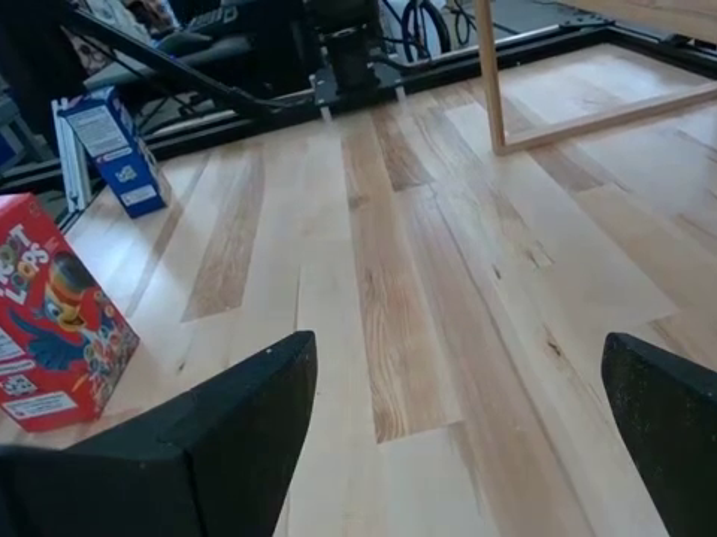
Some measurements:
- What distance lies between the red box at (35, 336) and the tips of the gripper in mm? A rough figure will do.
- That's about 270mm.
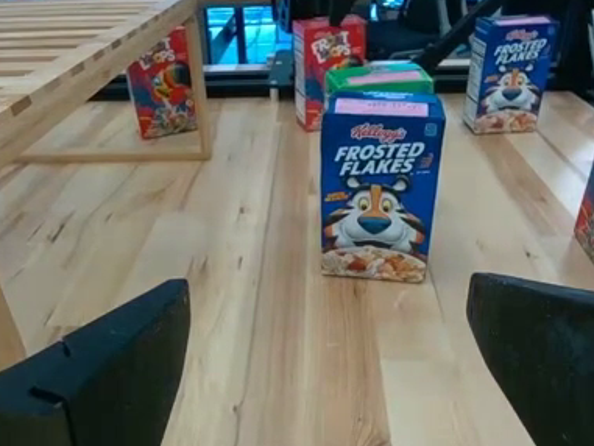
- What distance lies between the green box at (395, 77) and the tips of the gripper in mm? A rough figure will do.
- That's about 290mm.
